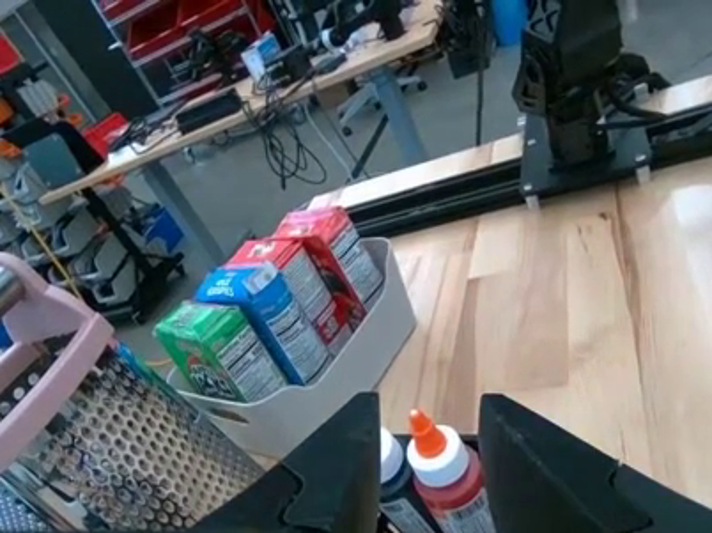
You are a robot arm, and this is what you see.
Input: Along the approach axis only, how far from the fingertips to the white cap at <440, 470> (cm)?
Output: ~13.3 cm
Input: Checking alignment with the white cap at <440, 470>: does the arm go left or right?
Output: Right
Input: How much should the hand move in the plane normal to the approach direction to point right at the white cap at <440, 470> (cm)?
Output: 1.7 cm right / 10.0 cm down
